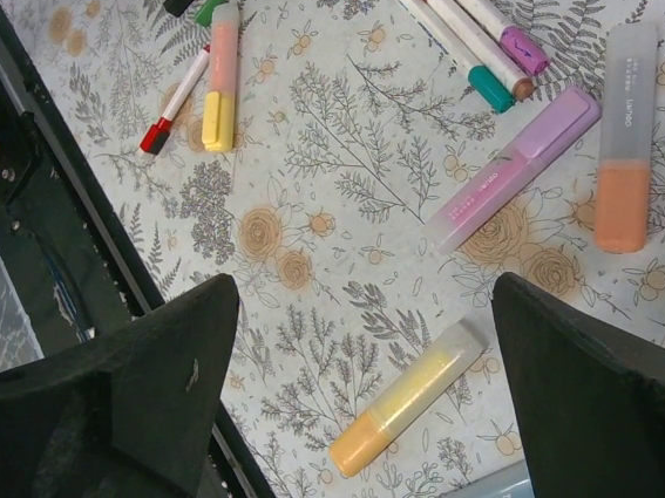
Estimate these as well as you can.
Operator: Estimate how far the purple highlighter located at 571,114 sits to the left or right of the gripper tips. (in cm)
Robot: 10.8 to the right
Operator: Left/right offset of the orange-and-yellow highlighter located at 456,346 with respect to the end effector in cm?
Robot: 5.3 to the right
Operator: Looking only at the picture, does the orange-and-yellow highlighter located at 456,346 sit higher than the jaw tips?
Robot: No
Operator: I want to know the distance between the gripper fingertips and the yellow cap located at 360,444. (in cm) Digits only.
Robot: 19.3
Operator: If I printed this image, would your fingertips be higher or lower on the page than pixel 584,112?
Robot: Lower
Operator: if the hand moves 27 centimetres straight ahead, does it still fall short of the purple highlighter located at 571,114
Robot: No
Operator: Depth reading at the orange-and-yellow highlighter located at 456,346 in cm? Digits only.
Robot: 29.3
